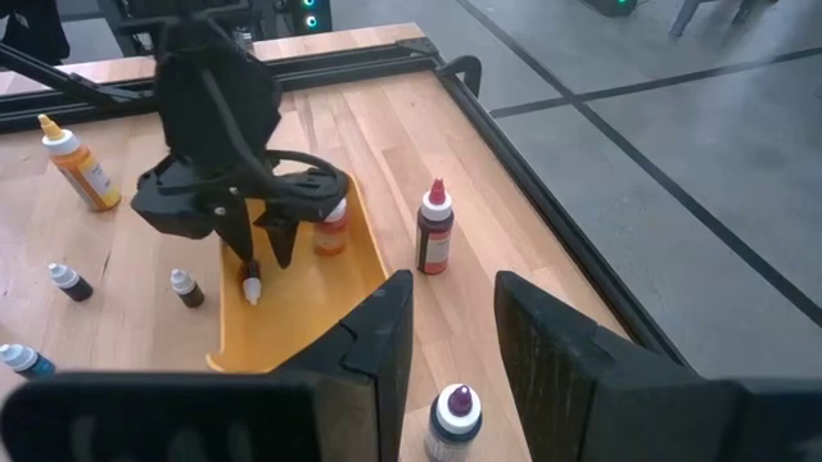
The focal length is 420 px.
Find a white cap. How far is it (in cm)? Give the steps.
Position in the image: (64, 275)
Endpoints: (51, 263), (73, 286)
Apparent size = √((73 − 51)² + (286 − 263)²) = 32 px
Physical size ≈ 2.8 cm
Distance from the camera = focal length × physical size ÷ apparent size = 420 × 2.8 ÷ 32 = 36.8 cm
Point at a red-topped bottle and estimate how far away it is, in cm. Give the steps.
Position in the image: (434, 216)
Endpoints: (417, 225), (450, 227)
Apparent size = √((450 − 417)² + (227 − 225)²) = 33 px
Physical size ≈ 3.1 cm
Distance from the camera = focal length × physical size ÷ apparent size = 420 × 3.1 ÷ 33 = 39.5 cm
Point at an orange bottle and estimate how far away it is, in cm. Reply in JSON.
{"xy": [72, 158], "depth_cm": 43.9}
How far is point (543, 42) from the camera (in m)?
2.739
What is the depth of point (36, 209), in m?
0.489
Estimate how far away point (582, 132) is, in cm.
204.3
